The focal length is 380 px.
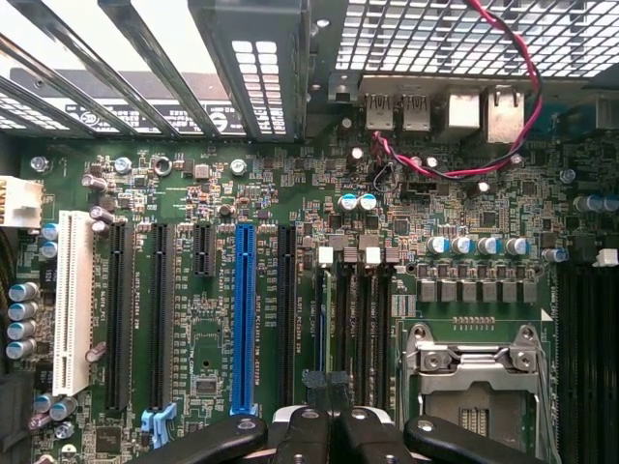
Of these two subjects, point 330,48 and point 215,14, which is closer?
point 215,14

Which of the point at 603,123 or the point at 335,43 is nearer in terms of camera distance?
the point at 335,43

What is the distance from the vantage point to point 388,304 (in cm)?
19.1

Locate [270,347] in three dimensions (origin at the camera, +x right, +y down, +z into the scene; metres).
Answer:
(-0.019, 0.056, 0.193)

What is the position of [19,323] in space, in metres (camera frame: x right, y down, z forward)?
(-0.140, 0.042, 0.183)

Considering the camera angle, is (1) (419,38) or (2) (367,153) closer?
(1) (419,38)

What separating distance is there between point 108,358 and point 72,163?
100 mm

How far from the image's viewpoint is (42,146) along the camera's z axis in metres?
0.19

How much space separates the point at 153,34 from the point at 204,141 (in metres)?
0.10

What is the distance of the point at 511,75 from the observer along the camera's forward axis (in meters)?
0.16

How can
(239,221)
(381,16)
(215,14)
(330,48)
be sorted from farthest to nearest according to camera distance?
(239,221), (330,48), (381,16), (215,14)

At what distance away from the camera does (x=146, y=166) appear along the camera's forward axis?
0.641ft

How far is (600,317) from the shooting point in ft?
0.64

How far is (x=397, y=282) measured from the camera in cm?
19.6

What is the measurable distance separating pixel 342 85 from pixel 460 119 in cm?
5.5

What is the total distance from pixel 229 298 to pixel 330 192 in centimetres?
7.5

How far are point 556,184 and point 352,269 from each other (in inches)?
4.71

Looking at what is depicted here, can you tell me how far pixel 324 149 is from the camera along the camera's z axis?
19.8 centimetres

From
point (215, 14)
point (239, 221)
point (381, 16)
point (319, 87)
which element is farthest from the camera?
point (239, 221)

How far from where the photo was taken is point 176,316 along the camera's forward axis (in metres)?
0.19

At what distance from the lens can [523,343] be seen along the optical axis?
195 mm

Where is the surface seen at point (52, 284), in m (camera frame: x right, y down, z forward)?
(-0.127, 0.024, 0.186)

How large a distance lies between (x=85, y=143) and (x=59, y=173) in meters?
0.02
